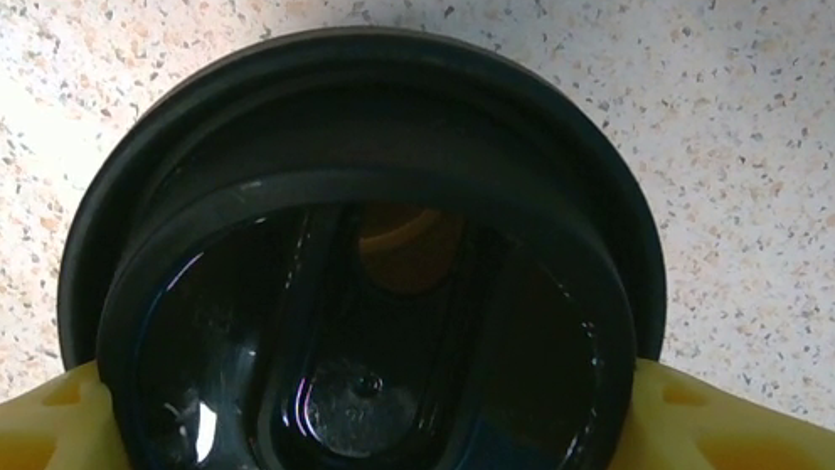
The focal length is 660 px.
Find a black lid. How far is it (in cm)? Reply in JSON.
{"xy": [372, 255], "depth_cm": 8.0}
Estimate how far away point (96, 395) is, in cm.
8.1
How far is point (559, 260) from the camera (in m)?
0.073
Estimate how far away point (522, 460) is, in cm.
8.6
